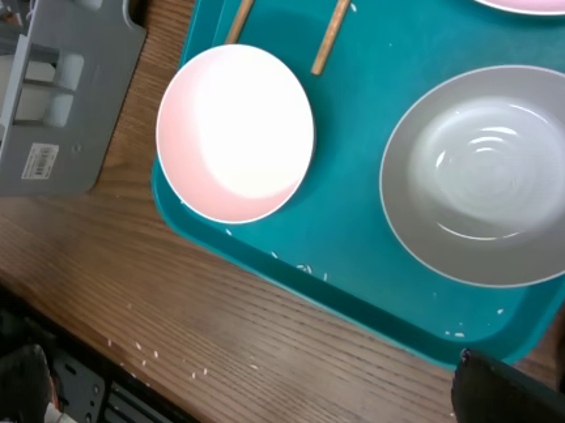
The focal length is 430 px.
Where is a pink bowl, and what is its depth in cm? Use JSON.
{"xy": [236, 118], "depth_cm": 31.2}
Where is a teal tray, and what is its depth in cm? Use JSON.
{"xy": [419, 34], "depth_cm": 27.2}
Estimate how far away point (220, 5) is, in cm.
32.5
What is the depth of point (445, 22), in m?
0.265
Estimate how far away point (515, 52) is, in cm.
25.2
